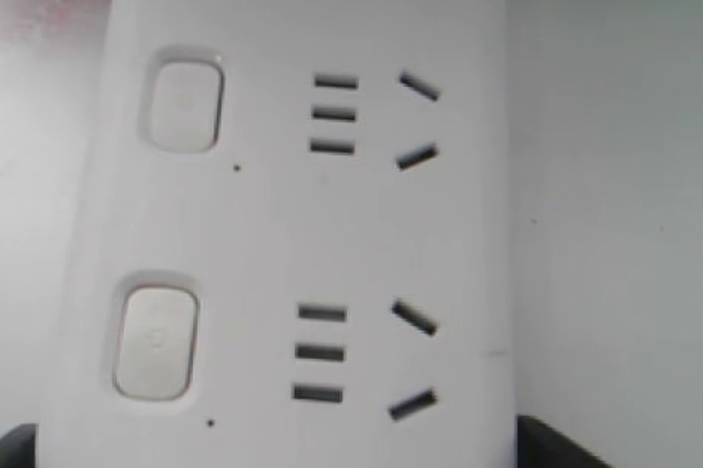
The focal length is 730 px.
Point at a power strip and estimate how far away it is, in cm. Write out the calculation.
Position in the image: (286, 461)
Opposite edges: (68, 285), (510, 285)
Apparent size = 510 - 68 = 442 px
True size ≈ 6.3 cm
Distance from the camera = focal length * true size / apparent size = 730 * 6.3 / 442 = 10.4 cm
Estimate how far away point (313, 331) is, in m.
0.101
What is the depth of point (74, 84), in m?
0.155
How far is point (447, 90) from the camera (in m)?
0.109
